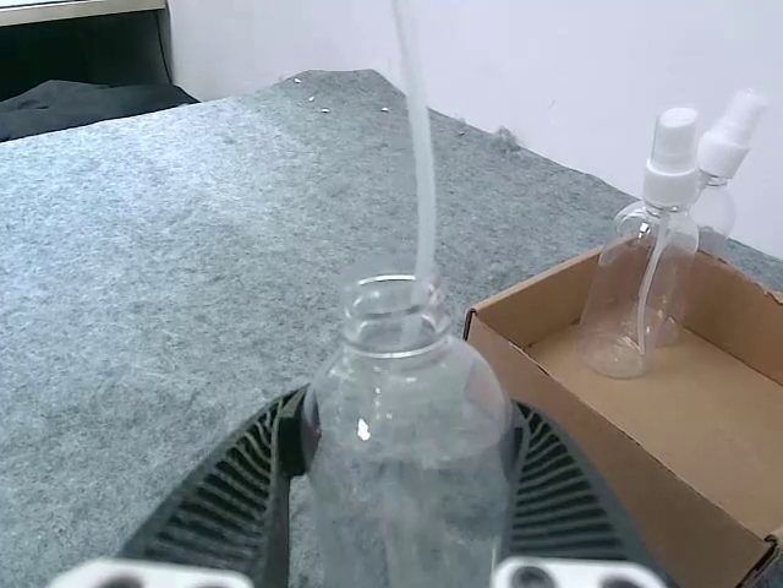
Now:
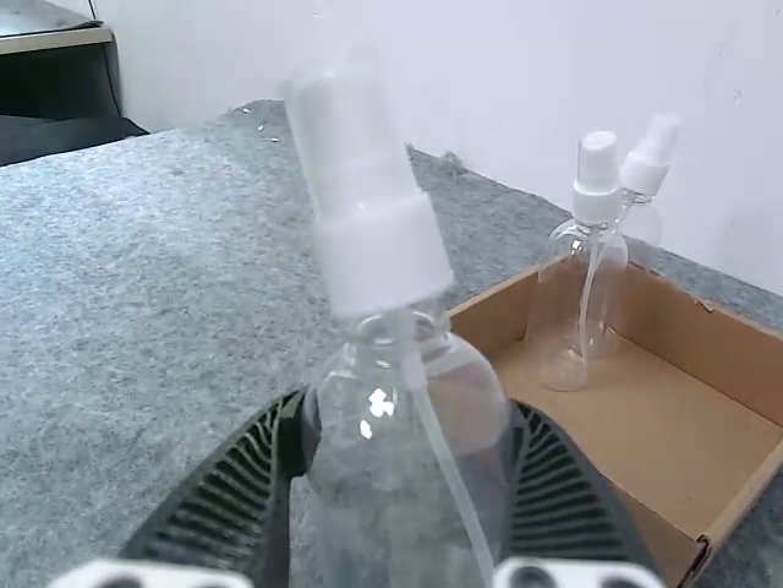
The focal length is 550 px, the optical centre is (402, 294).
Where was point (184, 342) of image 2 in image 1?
[236, 309]
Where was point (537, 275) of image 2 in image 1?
[598, 257]
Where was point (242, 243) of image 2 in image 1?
[293, 213]
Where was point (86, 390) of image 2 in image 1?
[142, 351]
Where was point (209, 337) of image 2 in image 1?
[261, 306]
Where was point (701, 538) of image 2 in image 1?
[769, 537]
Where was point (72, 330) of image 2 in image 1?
[129, 292]
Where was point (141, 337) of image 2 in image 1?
[195, 303]
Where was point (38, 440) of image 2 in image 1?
[98, 397]
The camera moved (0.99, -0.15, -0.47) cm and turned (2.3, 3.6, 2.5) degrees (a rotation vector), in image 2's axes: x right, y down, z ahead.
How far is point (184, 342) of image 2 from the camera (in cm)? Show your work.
In image 1: (236, 309)
Lens distortion: small
Without the rotation = (236, 309) rotated by (-2.3, -3.6, -2.5) degrees = (198, 340)
Parallax in x = 198 - 184 = 14 px
Pixels from centre = 198 - 402 = -204 px
Depth = (focal length · move right - pixels from centre · move ahead) / parallax = (550 · 0.99 - (-204) · (-0.47)) / 14 = (544.5 - 95.88) / 14 = 448.62 / 14 = 32.0 cm
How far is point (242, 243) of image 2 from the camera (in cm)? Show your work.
In image 1: (293, 213)
Lens distortion: small
Without the rotation = (293, 213) rotated by (-2.3, -3.6, -2.5) degrees = (254, 240)
Parallax in x = 254 - 242 = 12 px
Pixels from centre = 254 - 402 = -148 px
Depth = (focal length · move right - pixels from centre · move ahead) / parallax = (550 · 0.99 - (-148) · (-0.47)) / 12 = (544.5 - 69.56) / 12 = 474.94 / 12 = 39.6 cm
